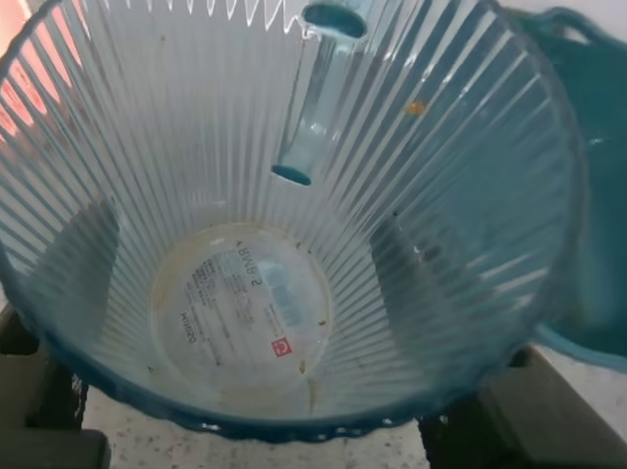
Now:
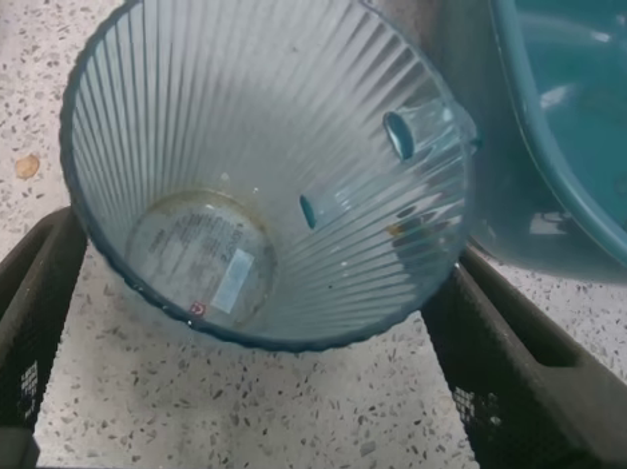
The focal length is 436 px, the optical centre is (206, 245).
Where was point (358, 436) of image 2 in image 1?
[344, 454]
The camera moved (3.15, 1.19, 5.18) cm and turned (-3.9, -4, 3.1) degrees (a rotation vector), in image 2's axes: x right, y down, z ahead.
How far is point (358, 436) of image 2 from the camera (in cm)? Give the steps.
Same point in image 1: (344, 454)
Lens distortion: small
Without the rotation = (344, 454) rotated by (3.9, 4, -3.1) degrees = (384, 415)
Parallax in x = 384 - 358 = 26 px
Pixels from centre = 384 - 206 = 178 px
Depth = (focal length * move right - pixels from centre * move ahead) / parallax = (436 * 3.15 - 178 * 5.18) / 26 = (1373.4 - 922.04) / 26 = 451.36 / 26 = 17.4 cm
